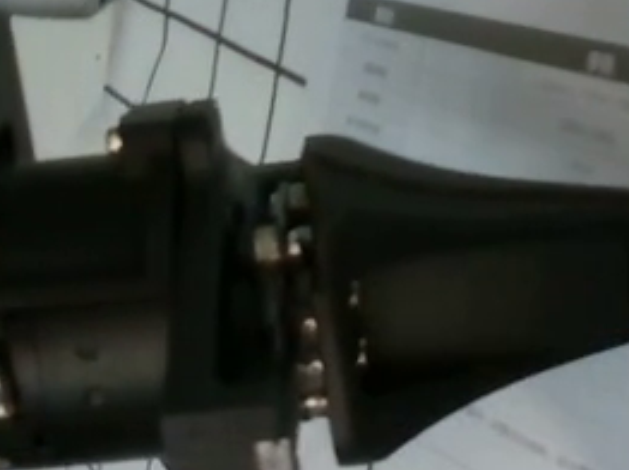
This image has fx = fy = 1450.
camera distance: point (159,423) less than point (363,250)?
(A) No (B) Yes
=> (B) Yes
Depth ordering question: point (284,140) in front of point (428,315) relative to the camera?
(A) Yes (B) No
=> (B) No
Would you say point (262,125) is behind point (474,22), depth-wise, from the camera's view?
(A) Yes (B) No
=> (A) Yes
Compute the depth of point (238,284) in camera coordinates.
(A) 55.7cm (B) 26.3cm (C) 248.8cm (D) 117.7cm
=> (B) 26.3cm
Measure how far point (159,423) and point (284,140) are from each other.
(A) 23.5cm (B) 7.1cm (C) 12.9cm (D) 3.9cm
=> (A) 23.5cm
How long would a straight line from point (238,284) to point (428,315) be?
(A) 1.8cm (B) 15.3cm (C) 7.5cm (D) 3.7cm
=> (D) 3.7cm
